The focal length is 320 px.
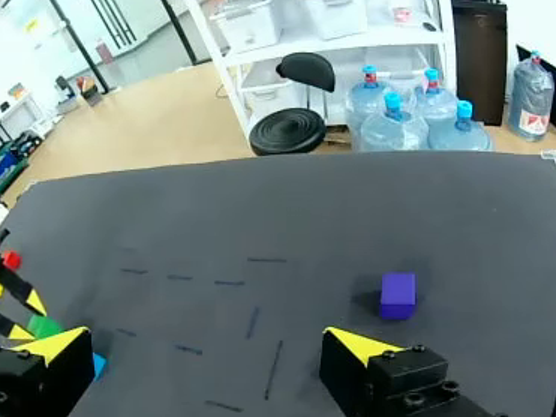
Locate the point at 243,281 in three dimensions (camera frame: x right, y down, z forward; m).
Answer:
(-0.036, 0.078, 0.334)

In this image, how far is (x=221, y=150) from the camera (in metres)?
1.92

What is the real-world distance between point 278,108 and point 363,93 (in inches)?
19.24

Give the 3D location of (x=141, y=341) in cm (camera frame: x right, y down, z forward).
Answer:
(-14.5, 14.7, 30.3)

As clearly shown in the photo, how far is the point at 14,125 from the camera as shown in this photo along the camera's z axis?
3.00 m

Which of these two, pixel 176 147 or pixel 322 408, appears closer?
pixel 322 408

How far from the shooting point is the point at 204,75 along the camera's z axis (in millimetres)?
2954

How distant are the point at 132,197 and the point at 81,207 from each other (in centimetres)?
13.2

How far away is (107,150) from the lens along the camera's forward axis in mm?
2413

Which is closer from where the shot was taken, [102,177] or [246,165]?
[246,165]

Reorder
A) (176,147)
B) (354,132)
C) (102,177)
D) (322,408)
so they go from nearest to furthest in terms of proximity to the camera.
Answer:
(322,408) → (102,177) → (354,132) → (176,147)

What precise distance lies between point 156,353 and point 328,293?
0.618 ft

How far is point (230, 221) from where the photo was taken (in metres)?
0.40

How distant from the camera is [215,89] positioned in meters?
2.61

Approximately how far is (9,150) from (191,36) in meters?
2.54

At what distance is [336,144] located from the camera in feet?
5.09

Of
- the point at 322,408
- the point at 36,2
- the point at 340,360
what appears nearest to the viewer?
the point at 340,360

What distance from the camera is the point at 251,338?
0.28 meters

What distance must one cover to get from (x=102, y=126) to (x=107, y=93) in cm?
124.1

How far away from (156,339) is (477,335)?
12.71 inches

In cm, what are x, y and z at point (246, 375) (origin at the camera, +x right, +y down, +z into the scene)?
(-2.3, 15.1, 25.8)

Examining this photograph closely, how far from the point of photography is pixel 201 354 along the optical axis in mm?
281

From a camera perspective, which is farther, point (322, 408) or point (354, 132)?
point (354, 132)
